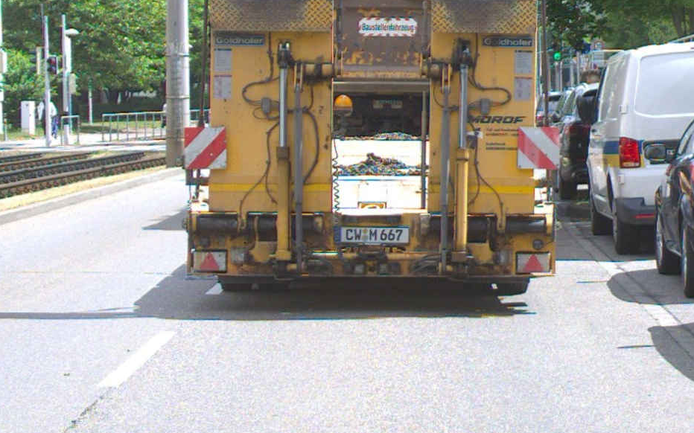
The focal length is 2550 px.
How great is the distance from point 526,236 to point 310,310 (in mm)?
1758

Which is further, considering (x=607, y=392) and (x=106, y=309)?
(x=106, y=309)

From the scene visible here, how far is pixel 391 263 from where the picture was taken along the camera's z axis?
17.1 m

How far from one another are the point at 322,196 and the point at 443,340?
172 cm

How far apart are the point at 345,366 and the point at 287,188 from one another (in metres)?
2.96

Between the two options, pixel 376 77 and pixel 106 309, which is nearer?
pixel 106 309

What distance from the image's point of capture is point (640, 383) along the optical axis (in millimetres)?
13621

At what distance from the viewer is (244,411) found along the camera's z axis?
40.6 ft

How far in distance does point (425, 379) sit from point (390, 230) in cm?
330

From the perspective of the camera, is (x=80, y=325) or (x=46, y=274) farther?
(x=46, y=274)

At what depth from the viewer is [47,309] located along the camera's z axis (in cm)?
1783

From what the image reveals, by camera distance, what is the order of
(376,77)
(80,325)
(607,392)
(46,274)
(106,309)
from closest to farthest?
(607,392), (80,325), (106,309), (46,274), (376,77)

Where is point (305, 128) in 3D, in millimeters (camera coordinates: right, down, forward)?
(-275, -585, 16966)

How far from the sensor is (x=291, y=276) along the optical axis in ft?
56.9

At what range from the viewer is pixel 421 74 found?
91.9ft

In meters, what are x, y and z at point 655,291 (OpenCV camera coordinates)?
(2.39, 0.58, 19.71)

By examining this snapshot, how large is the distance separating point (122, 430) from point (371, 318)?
5.83 metres

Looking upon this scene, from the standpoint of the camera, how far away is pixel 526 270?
56.4ft

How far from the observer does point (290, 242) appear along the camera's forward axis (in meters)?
17.2

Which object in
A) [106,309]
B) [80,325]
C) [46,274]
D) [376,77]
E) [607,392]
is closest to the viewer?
[607,392]

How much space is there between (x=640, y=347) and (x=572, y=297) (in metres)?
3.54

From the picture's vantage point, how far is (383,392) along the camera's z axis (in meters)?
13.2

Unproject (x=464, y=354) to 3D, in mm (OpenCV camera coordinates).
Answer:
(704, 821, 15333)
